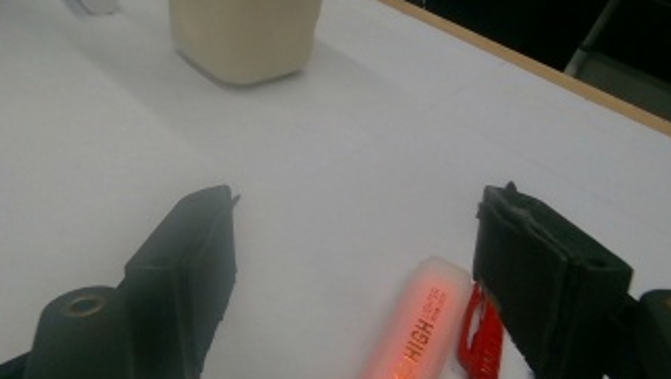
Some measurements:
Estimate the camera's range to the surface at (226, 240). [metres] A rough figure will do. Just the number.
0.09
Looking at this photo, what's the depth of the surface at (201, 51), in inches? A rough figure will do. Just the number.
12
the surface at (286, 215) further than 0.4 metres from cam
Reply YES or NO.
NO.
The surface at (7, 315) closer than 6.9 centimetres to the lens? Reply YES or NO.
NO.
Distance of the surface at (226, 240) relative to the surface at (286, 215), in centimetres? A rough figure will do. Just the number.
13
